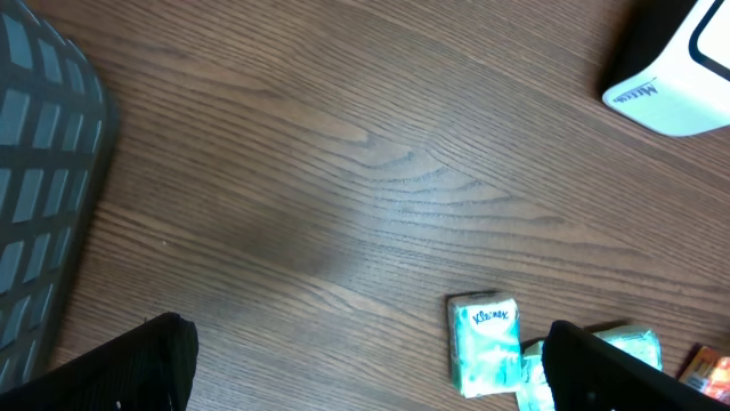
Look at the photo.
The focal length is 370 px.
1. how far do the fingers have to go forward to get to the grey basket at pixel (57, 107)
Looks like 113 millimetres.
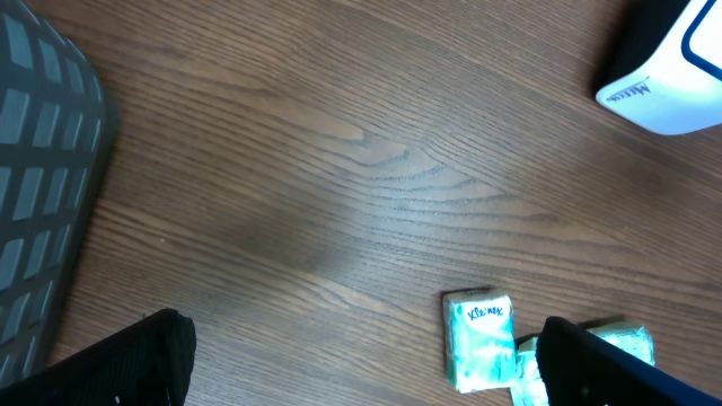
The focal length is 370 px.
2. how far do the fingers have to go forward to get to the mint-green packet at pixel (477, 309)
Looks like 150 millimetres.
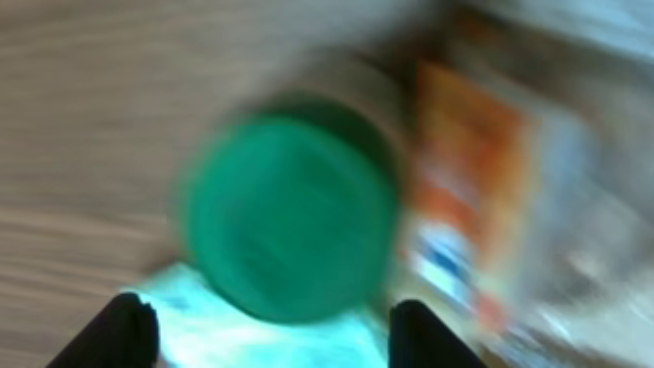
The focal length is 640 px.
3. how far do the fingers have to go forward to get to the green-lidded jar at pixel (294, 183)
Looks like 79 millimetres.
